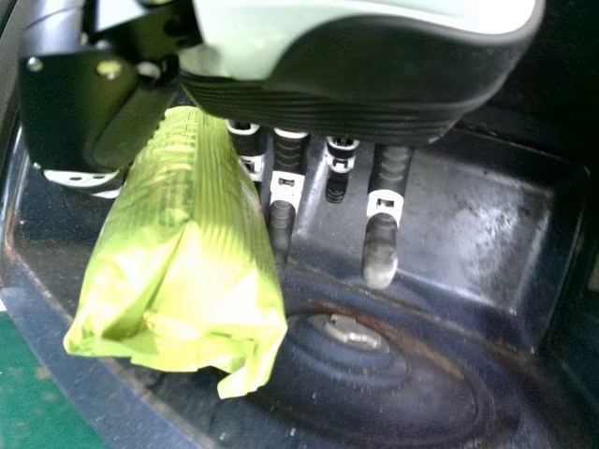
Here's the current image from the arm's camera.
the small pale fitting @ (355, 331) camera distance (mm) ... 193
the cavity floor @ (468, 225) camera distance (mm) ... 317
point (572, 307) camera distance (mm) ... 210
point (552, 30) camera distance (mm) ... 145
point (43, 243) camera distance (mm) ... 143
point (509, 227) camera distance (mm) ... 298
